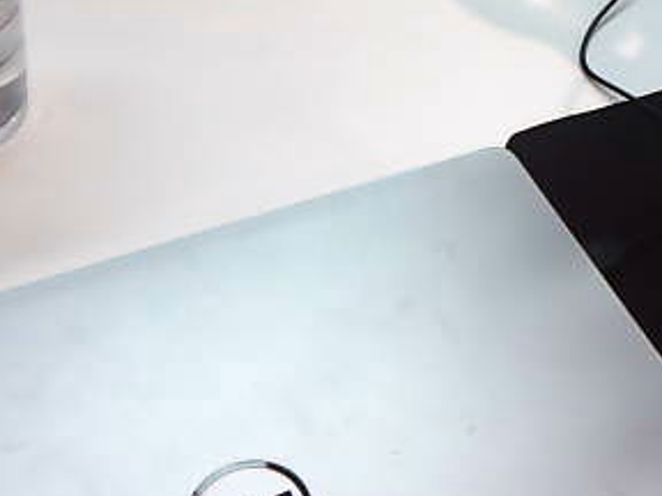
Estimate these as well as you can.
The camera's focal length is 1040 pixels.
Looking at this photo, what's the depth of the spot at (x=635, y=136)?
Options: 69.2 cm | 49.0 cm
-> 49.0 cm
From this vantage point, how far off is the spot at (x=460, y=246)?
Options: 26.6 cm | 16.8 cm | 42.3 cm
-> 42.3 cm
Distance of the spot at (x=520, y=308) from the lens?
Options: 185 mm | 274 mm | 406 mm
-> 406 mm
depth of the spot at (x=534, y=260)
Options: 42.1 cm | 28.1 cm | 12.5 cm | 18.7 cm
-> 42.1 cm
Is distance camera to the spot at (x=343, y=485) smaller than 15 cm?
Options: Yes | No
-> No
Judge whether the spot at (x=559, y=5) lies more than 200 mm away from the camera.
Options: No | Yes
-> Yes
